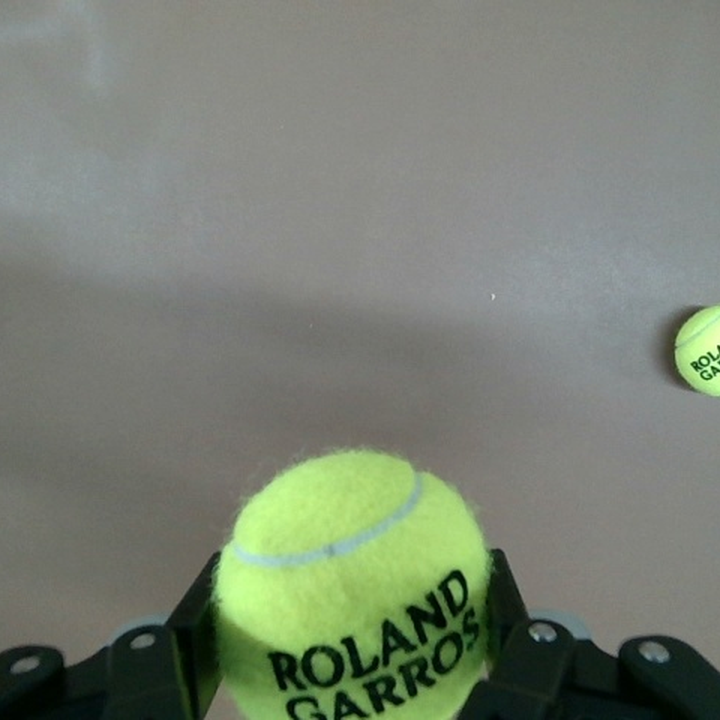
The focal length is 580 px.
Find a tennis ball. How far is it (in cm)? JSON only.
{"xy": [351, 581], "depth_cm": 11.4}
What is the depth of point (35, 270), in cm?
55.8
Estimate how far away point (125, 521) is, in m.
0.566
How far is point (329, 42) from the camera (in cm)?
49.0
